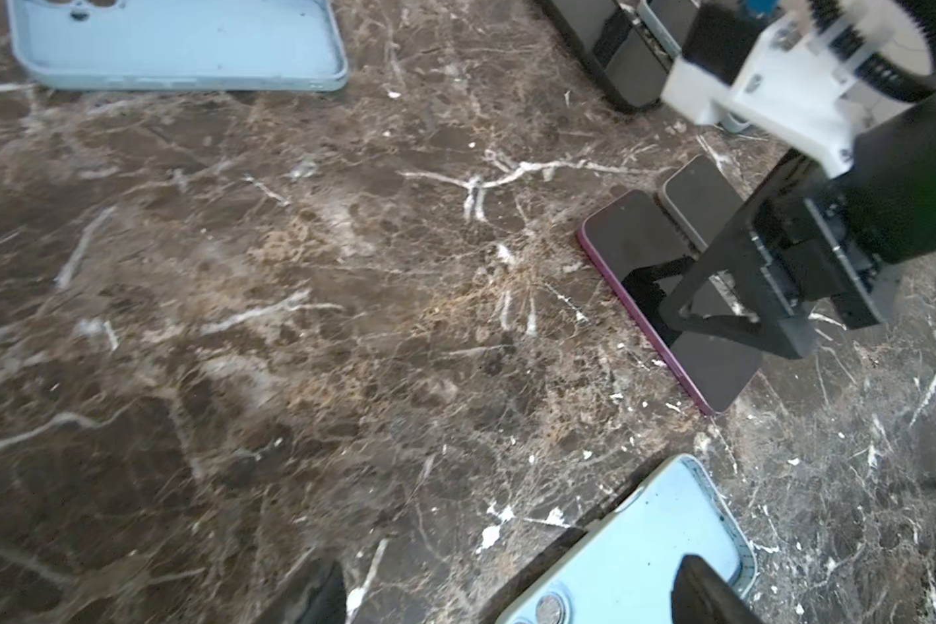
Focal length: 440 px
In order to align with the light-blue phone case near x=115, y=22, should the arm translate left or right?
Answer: Left, I think.
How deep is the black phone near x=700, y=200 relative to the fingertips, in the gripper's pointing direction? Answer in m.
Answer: Approximately 0.282 m.
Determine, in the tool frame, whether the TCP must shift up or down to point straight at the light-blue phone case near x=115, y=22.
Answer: It's up in the gripper's frame.
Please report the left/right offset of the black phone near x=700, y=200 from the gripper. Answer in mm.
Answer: 152 mm to the right or so.
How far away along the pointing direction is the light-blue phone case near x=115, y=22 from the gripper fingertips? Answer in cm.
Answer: It's 21.6 cm.
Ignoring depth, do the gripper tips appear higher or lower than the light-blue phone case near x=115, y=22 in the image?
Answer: In the image, the gripper tips appear lower than the light-blue phone case near x=115, y=22.
